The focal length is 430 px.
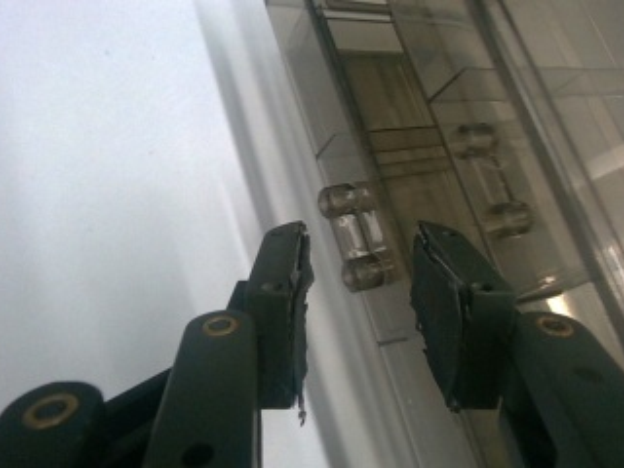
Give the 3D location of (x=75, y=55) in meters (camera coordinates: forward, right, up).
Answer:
(0.180, -0.099, 0.075)

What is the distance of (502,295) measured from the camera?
0.236ft

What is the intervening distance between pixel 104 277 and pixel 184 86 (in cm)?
9.2

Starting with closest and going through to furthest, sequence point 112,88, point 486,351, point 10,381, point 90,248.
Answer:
point 486,351, point 10,381, point 90,248, point 112,88

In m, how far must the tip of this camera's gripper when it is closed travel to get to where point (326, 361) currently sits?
0.082

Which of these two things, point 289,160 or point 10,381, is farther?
point 289,160

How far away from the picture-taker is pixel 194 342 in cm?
6.7

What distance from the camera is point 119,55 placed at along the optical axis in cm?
18.7

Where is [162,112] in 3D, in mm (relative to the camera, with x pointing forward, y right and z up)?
(187, -65, 53)

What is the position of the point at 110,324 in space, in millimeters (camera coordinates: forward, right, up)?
(155, -73, -33)

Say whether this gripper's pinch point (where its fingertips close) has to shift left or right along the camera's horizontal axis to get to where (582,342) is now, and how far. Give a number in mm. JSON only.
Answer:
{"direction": "right", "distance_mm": 30}

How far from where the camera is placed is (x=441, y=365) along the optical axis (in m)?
0.084

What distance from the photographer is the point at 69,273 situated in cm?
15.5

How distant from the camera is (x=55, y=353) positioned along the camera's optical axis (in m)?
0.146

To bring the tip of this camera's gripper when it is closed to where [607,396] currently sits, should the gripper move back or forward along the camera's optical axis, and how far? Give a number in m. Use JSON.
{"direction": "back", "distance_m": 0.058}

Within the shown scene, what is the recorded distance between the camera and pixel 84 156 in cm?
17.0

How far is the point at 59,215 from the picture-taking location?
0.525ft

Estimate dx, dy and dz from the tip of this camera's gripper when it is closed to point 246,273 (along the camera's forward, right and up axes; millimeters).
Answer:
(66, -39, -10)

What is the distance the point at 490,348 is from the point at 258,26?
20.2cm

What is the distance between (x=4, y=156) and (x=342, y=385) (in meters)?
0.157

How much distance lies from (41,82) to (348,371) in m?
0.172

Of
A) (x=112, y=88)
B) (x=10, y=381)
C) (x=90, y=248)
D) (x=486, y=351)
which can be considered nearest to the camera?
(x=486, y=351)

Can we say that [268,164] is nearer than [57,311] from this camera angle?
No

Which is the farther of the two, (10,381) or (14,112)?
(14,112)

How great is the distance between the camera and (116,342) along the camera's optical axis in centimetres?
15.4

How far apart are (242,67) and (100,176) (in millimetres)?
87
